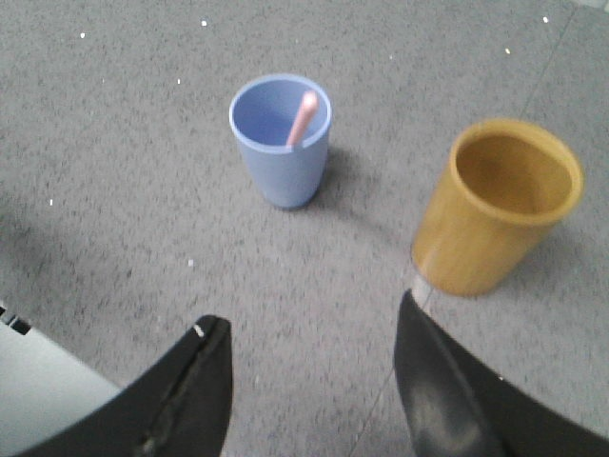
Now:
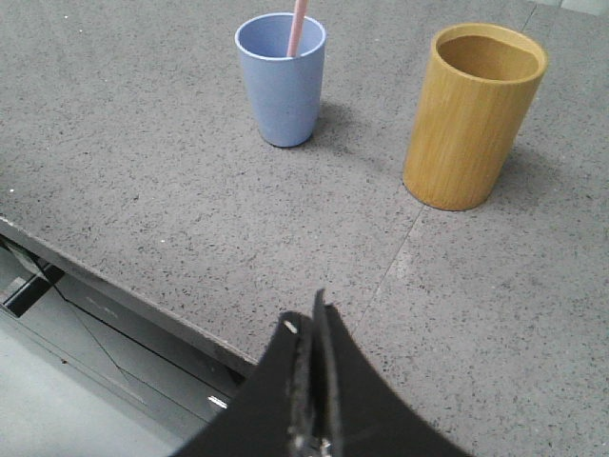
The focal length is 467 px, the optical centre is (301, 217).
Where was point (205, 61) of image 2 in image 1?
[200, 86]
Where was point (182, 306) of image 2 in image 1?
hidden
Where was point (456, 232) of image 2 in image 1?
[465, 326]
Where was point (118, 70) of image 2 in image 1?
[106, 98]
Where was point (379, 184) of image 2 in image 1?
[386, 259]
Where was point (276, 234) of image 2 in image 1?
[276, 322]
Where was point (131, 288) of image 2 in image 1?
hidden
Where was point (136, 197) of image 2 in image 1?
[129, 272]
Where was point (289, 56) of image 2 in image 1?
[290, 145]
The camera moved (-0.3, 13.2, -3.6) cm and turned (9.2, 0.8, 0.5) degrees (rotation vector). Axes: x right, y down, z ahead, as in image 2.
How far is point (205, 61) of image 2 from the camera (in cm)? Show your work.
In image 1: (200, 86)
Lens distortion: small
Without the rotation = (200, 86) rotated by (-9.2, -0.8, -0.5) degrees = (196, 165)
Parallax in y = 165 - 61 = 104 px
Pixels from centre = 165 - 217 = -52 px
Depth = (focal length × move down - pixels from centre × move ahead) / parallax = (467 × 13.2 - (-52) × (-3.6)) / 104 = (6164.4 - 187.2) / 104 = 5977.2 / 104 = 57.5 cm
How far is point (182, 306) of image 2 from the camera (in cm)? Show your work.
In image 1: hidden, so can't triangulate
Estimated depth ≈ 35.5 cm
